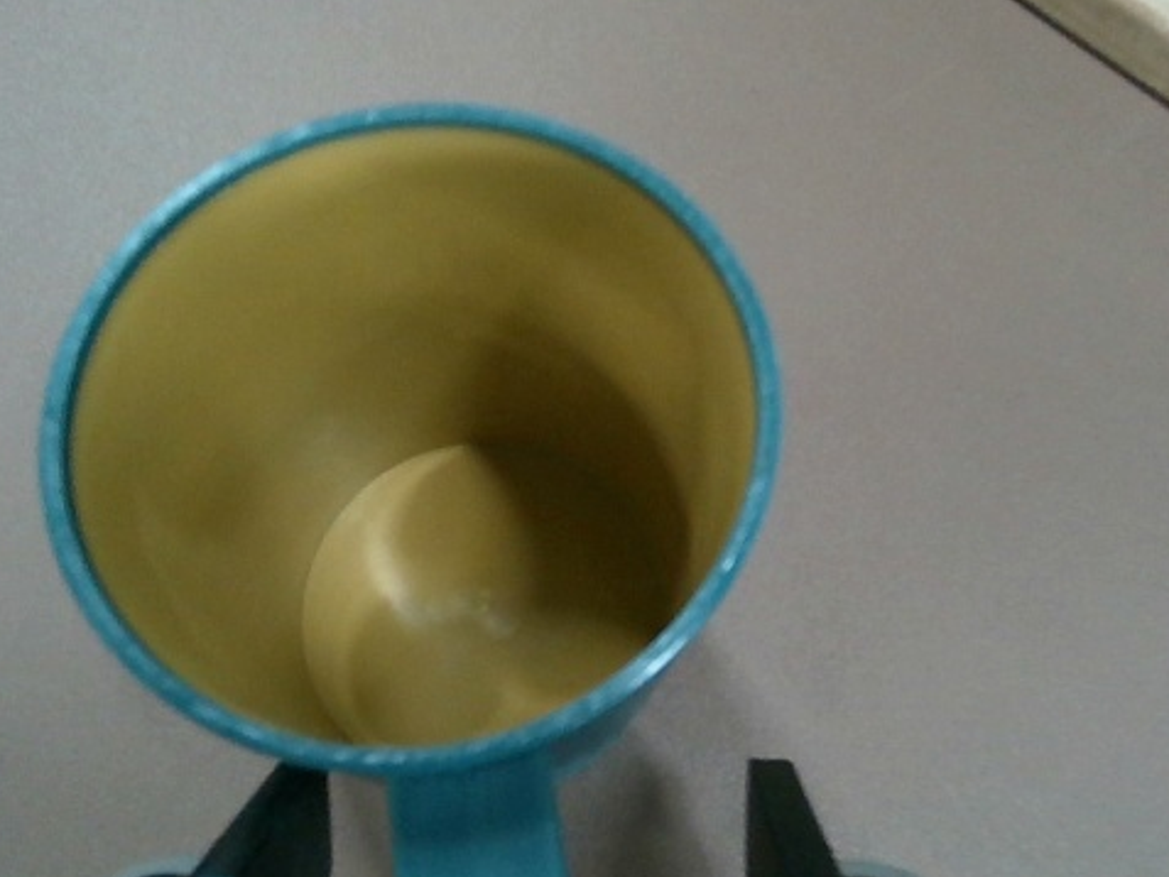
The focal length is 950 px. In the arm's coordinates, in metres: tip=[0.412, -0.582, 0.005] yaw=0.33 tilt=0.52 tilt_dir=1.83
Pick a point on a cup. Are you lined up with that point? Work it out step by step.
Cup: at (410, 407)
Spot straight below the gripper: (536, 832)
Error right in the picture: about -0.022 m
Error up in the picture: about 0.073 m
Picture right, in the arm's axes = (cos(yaw), sin(yaw)) = (cos(0.33), sin(0.33)) = (0.946, 0.324)
Picture up, in the arm's axes = (-sin(yaw), cos(yaw)) = (-0.324, 0.946)
Move = error right * picture right + error up * picture up = -0.022 * (0.946, 0.324) + 0.073 * (-0.324, 0.946) = (-0.044, 0.062) m
Goal = tip + move = (0.412, -0.582) + (-0.044, 0.062) = (0.368, -0.520) m
Length of the move = sqrt((-0.044)^2 + 0.062^2) = 0.076 m
Lined up (within 0.02 m)? 0.076 >= 0.02, so no
